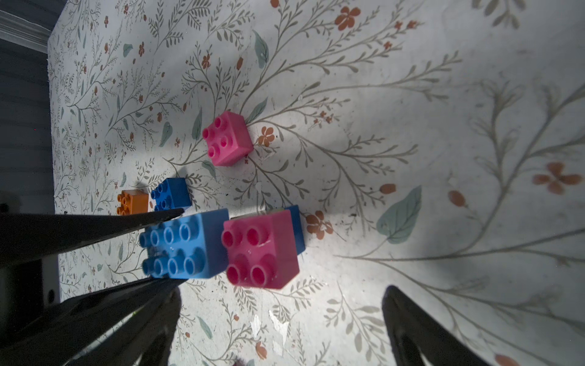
Relative to the pink brick at (226, 136), is the dark blue lego brick at (169, 195) up or down in the image? Return JSON.
Answer: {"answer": "down"}
Is the width of the pink brick at (226, 136) over 20 millimetres? Return JSON.
Answer: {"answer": true}
Assuming the camera doesn't move, which way should the dark blue lego brick at (169, 195) be pushed sideways so it sits in the horizontal centre of the image? Return JSON.
Answer: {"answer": "right"}
